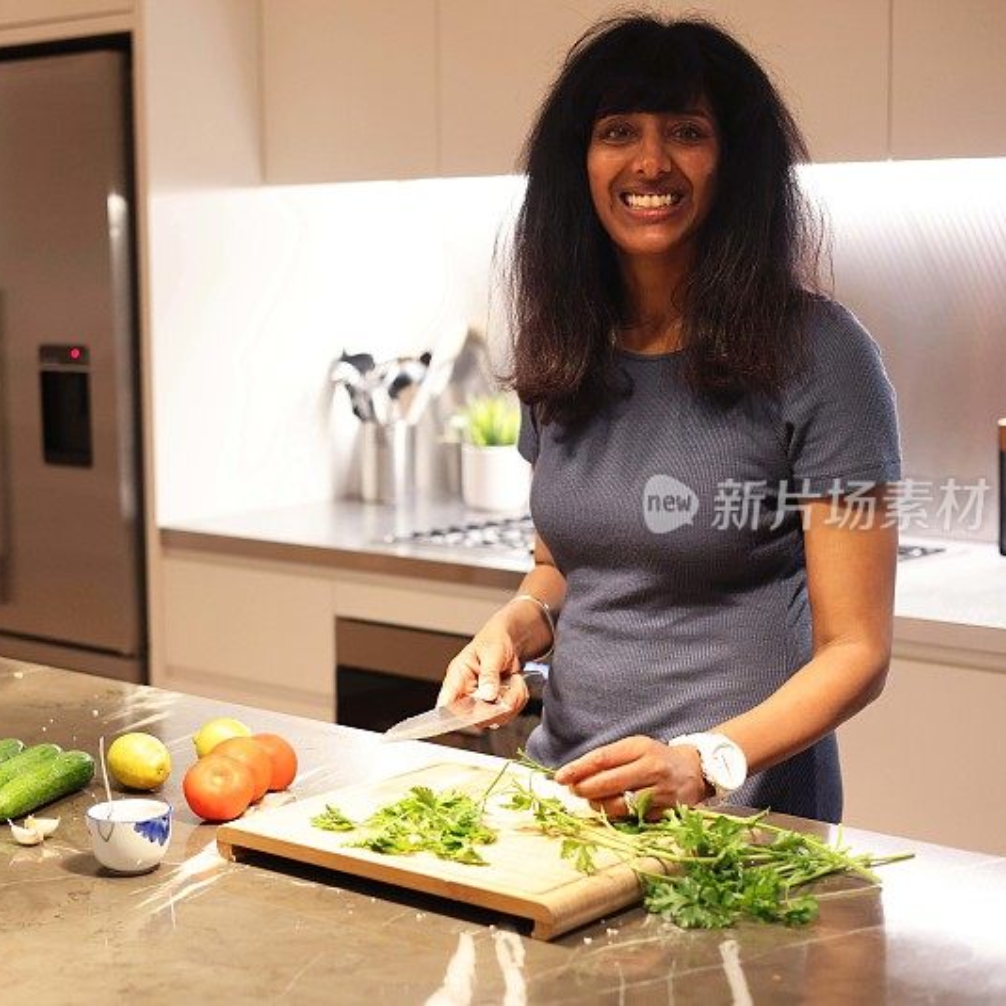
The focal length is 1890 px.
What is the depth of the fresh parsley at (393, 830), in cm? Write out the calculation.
Endpoints: (312, 818), (496, 840)
Actual span: about 16.6 cm
Span in pixels = sqrt((496 - 312)^2 + (840 - 818)^2) = 185 px
Depth = focal length * actual span / span in pixels = 1890 * 16.6 / 185 = 169.6 cm
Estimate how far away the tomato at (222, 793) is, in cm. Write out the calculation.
Endpoints: (182, 789), (253, 789)
Actual span: about 7.1 cm
Span in pixels = 253 - 182 = 71 px
Depth = focal length * actual span / span in pixels = 1890 * 7.1 / 71 = 189.0 cm
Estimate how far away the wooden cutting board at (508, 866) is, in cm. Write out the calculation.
Endpoints: (266, 804), (636, 902)
Actual span: about 32.6 cm
Span in pixels = sqrt((636 - 266)^2 + (902 - 804)^2) = 383 px
Depth = focal length * actual span / span in pixels = 1890 * 32.6 / 383 = 160.9 cm
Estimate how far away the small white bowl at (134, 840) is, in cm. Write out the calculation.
Endpoints: (86, 823), (173, 823)
Actual span: about 7.8 cm
Span in pixels = 173 - 86 = 87 px
Depth = focal length * actual span / span in pixels = 1890 * 7.8 / 87 = 169.4 cm
